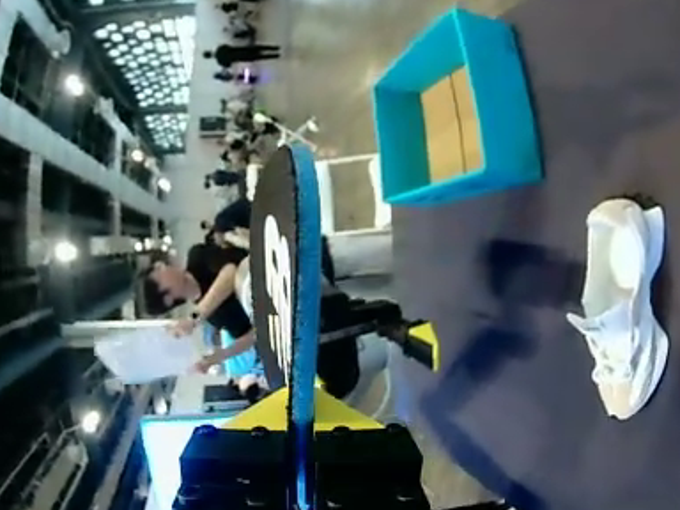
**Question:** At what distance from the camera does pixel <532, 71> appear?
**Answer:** approx. 54 centimeters

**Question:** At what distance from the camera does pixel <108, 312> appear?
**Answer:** approx. 626 centimeters

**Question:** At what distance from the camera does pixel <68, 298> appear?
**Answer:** approx. 526 centimeters

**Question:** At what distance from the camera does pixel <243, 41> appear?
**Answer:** approx. 638 centimeters

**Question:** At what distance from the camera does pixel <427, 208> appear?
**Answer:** approx. 92 centimeters

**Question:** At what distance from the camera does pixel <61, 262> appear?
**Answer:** approx. 512 centimeters

